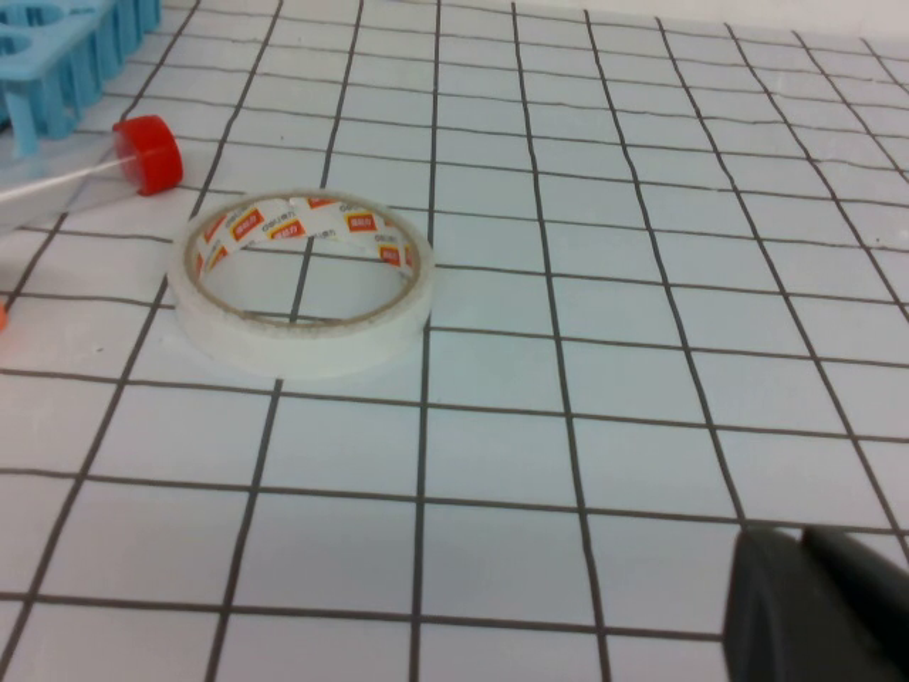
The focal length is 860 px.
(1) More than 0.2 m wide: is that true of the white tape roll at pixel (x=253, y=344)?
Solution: No
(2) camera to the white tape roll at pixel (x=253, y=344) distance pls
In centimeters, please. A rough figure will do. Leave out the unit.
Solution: 28
